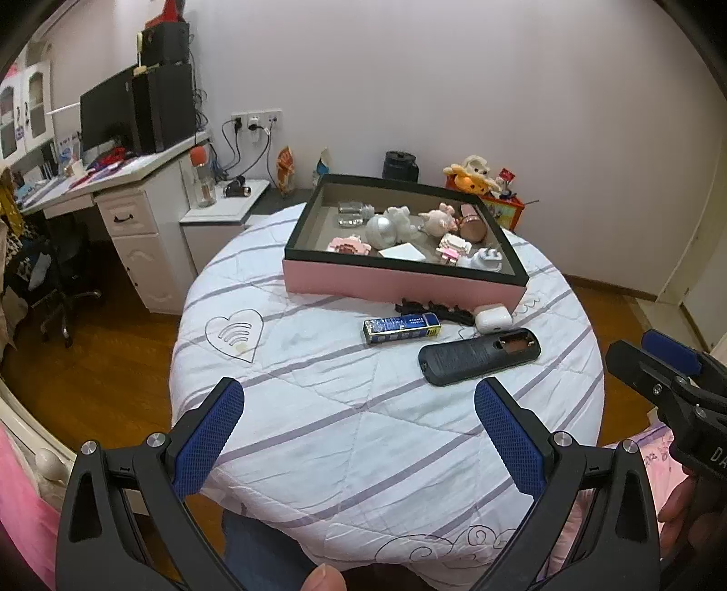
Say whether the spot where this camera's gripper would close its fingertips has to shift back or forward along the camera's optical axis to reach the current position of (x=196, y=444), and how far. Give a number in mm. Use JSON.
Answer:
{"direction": "back", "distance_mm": 63}

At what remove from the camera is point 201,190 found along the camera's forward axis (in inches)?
38.65

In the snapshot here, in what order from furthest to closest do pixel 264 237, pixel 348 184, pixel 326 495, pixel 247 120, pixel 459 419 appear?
pixel 247 120 > pixel 348 184 > pixel 264 237 > pixel 459 419 > pixel 326 495

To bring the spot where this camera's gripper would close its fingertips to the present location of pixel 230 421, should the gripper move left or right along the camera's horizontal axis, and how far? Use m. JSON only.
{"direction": "left", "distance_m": 0.048}

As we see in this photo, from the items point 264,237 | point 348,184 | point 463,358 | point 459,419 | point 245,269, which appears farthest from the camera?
point 348,184

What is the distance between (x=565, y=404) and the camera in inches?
8.84

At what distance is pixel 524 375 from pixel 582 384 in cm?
9.3

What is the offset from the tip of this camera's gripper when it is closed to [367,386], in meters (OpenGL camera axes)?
(0.010, -0.043, -0.111)

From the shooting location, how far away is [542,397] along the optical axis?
0.763ft

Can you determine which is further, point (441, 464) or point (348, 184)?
point (348, 184)

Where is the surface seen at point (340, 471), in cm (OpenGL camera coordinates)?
(-1.2, -13.2, -18.5)

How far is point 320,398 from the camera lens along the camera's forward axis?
0.228 metres

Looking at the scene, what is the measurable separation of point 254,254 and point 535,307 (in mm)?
393

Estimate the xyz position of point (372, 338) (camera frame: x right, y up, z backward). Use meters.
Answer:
(0.016, -0.039, -0.273)

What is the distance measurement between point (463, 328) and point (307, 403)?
0.188 metres

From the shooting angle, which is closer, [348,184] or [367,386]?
[367,386]

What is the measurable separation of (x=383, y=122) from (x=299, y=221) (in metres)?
1.001

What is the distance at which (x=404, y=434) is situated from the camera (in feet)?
0.690

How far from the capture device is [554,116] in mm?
890

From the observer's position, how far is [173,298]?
1088 millimetres

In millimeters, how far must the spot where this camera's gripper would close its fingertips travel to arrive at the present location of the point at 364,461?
110

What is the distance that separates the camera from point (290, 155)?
3.677 feet

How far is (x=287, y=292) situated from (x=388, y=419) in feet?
0.595

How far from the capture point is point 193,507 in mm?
619

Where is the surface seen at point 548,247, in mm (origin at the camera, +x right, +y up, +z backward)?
(1195, 320, -1430)

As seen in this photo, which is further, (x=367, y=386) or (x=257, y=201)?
(x=257, y=201)

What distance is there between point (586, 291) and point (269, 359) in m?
2.256
